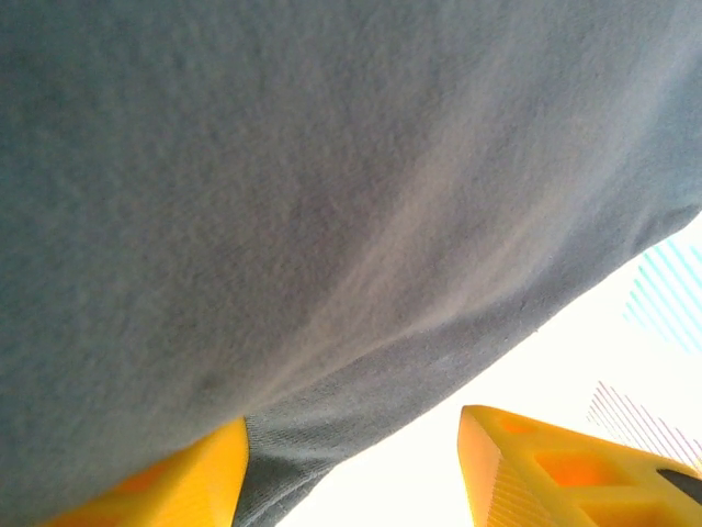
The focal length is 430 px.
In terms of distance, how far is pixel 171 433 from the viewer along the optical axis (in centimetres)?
7.5

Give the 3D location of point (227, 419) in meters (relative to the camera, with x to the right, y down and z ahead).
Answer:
(-0.023, 0.030, 0.083)

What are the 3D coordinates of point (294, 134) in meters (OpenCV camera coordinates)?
(-0.008, -0.020, 0.065)

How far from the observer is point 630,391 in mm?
338

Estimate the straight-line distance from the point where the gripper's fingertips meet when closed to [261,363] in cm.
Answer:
2.6

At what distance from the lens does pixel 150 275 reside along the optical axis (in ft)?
0.205

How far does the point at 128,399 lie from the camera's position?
0.216ft

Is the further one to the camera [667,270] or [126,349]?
[667,270]

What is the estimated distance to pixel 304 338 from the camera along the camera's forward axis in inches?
3.33

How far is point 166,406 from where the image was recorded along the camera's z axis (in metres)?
0.071

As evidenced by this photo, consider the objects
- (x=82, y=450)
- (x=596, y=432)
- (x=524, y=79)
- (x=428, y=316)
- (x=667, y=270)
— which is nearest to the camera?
(x=82, y=450)

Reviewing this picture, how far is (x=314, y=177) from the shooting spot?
70 millimetres

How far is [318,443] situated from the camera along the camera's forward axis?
0.383 ft

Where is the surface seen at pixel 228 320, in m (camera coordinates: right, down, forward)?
(-0.019, 0.009, 0.072)

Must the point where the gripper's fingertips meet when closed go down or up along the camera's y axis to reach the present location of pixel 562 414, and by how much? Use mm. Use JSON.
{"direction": "down", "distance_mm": 76}

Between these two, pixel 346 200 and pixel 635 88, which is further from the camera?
pixel 635 88

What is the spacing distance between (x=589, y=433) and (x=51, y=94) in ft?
1.647

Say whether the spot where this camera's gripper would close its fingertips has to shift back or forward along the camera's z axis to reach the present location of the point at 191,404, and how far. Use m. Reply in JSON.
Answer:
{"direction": "back", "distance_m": 0.019}

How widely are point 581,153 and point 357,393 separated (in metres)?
0.087

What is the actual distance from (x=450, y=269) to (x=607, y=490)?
55 mm

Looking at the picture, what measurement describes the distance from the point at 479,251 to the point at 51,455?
0.092 meters

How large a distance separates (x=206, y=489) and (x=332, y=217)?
0.170 ft

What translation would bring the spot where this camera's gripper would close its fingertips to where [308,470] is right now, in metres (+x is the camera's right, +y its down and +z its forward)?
(-0.010, 0.020, 0.023)

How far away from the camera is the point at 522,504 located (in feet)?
0.204

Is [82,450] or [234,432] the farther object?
[234,432]

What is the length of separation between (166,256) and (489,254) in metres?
0.077

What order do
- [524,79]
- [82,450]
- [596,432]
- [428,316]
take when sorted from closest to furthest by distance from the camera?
[82,450] → [524,79] → [428,316] → [596,432]
